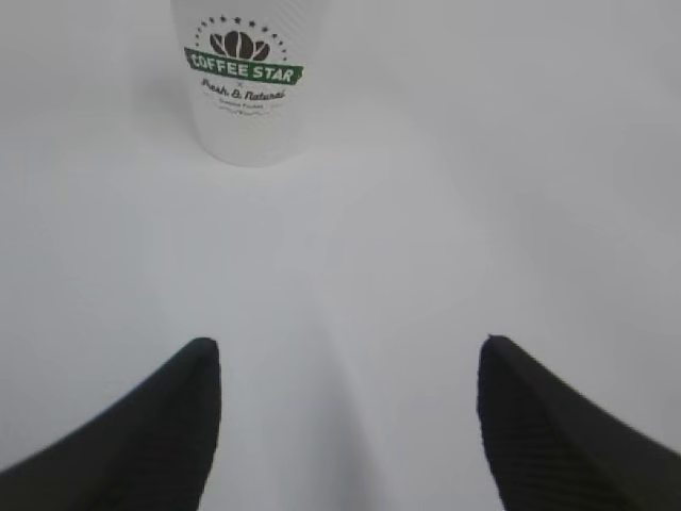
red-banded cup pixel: No red-banded cup in view
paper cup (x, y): (x=247, y=86)
